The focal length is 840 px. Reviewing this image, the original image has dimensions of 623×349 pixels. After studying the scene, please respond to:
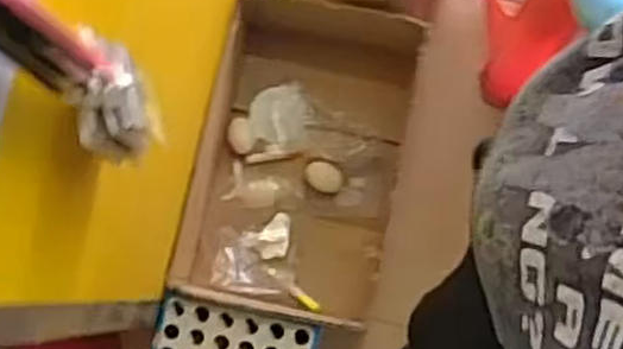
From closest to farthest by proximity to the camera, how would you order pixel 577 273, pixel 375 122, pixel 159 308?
pixel 577 273, pixel 159 308, pixel 375 122

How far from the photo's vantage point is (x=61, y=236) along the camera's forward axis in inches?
37.59

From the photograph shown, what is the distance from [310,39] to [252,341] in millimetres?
520

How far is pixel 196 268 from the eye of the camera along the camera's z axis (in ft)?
4.55

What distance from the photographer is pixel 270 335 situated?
1290 millimetres

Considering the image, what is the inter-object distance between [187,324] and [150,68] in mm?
413

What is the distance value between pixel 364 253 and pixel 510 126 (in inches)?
35.92

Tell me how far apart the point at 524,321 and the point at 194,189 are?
40.47 inches

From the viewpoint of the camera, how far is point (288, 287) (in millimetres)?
1401

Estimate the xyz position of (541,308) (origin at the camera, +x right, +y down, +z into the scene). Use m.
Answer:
(0.111, 0.065, 0.409)

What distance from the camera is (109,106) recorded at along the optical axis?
75.5 centimetres

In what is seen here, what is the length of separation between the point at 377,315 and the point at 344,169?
0.828 ft

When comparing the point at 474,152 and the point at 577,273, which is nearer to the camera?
the point at 577,273

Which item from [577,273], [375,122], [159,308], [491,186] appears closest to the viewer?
[577,273]

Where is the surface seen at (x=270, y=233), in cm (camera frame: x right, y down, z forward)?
(-6.9, 9.9, 141.4)

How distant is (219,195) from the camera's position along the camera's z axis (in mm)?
1415

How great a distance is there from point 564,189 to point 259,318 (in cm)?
93.6

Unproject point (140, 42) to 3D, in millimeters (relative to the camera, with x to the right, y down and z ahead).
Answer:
(-269, -209, 1312)

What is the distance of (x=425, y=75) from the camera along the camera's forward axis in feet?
4.79

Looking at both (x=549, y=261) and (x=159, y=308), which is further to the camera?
(x=159, y=308)

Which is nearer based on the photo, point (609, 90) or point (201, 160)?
point (609, 90)

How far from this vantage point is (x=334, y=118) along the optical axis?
143.4cm

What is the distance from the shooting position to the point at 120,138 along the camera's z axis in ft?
2.56
